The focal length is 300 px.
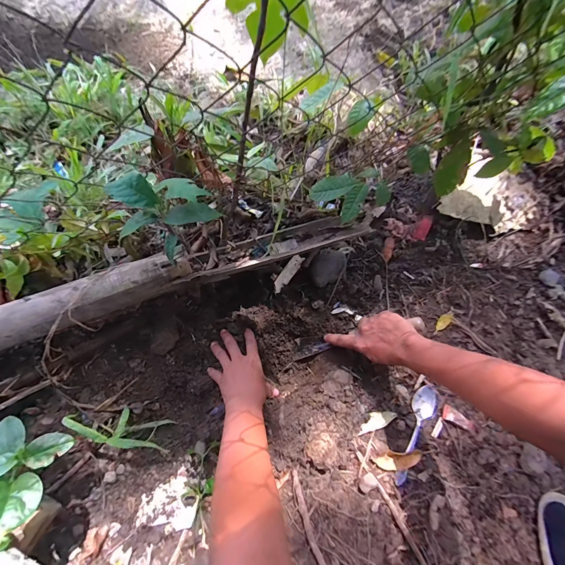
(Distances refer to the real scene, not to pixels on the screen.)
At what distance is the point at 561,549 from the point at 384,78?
1.080 meters

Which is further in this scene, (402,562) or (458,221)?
(458,221)

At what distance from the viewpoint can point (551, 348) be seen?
0.583 meters

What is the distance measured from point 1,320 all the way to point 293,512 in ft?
1.634

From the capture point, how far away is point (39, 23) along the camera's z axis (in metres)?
0.903

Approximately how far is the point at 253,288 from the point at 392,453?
36.2 cm

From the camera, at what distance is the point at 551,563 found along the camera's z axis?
424 mm

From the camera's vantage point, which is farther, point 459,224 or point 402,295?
point 459,224

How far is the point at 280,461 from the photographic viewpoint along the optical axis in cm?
45.8

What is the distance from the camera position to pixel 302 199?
0.557 m

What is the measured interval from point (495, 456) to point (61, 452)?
2.083ft

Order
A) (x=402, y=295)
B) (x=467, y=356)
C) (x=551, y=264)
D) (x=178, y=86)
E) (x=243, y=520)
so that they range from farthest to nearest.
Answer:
(x=178, y=86), (x=551, y=264), (x=402, y=295), (x=467, y=356), (x=243, y=520)

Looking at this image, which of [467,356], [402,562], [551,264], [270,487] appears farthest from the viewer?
[551,264]

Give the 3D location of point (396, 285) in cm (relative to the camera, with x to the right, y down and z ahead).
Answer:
(23.8, 0.7, 62.4)

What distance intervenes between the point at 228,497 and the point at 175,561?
0.954 feet

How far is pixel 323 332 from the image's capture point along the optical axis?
562mm

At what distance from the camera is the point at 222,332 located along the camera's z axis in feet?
1.783

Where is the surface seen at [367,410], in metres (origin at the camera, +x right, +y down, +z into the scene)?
(0.145, 0.219, 0.508)

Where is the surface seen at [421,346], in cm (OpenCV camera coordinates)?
(19.3, 8.9, 41.2)

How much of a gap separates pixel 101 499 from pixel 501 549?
60.9 centimetres

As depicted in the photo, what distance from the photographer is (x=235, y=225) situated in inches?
23.06

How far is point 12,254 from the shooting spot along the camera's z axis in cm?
45.6
